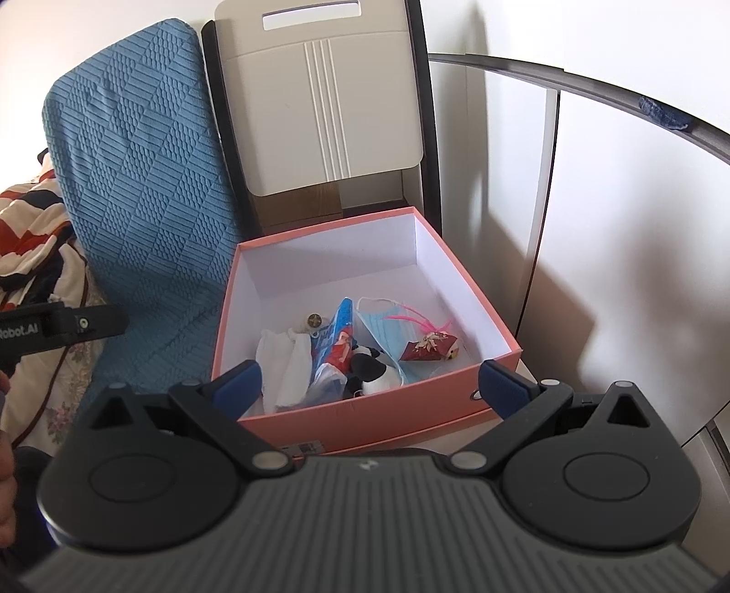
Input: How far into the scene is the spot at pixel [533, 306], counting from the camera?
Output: Roughly 20.6in
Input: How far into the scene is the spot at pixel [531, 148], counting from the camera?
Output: Roughly 16.5in
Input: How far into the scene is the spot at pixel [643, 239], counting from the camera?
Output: Roughly 10.3in
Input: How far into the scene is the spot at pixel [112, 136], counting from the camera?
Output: Roughly 16.2in
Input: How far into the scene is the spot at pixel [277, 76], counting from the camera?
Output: Roughly 17.0in
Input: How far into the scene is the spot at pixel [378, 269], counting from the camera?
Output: Roughly 24.2in
